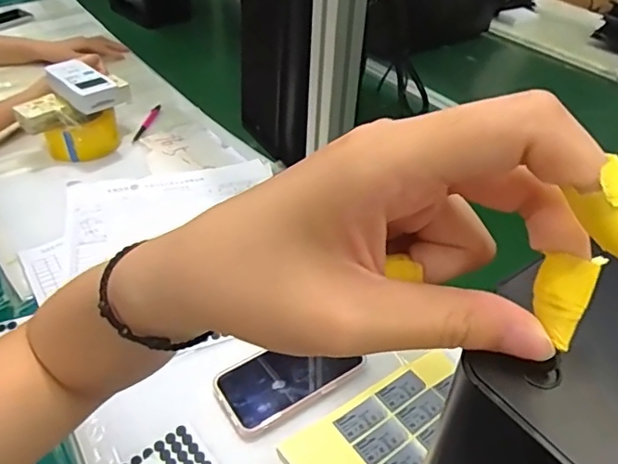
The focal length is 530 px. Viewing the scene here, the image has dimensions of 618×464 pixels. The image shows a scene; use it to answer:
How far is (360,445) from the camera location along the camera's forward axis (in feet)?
1.52

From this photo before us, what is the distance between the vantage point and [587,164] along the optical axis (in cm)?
12.2

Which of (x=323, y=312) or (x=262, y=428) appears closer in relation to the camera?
(x=323, y=312)

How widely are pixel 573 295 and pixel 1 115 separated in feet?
2.92

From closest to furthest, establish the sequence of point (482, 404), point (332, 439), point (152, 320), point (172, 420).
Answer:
point (152, 320)
point (482, 404)
point (332, 439)
point (172, 420)

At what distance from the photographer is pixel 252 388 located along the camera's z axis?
53.2 centimetres

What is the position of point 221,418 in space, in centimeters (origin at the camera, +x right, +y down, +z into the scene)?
(-8.4, 18.0, 51.3)

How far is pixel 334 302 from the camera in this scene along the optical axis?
144mm

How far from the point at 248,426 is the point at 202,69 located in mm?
1041

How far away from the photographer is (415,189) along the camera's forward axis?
0.13 meters

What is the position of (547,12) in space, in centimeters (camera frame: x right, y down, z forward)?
(65.6, -60.2, 146.5)

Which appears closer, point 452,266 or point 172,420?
point 452,266

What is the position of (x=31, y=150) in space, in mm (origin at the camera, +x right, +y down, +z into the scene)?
(-450, -132, 865)

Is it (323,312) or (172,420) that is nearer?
(323,312)

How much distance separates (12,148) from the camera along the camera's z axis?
86.3cm

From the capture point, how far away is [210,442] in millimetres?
498

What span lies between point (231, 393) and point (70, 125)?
1.707 feet

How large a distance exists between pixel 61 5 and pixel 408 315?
156.1 cm

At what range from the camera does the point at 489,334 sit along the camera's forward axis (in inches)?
5.86

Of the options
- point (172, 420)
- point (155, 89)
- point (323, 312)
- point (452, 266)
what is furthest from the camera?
point (155, 89)

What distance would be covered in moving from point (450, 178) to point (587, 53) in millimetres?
1365

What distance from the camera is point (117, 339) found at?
0.29 meters
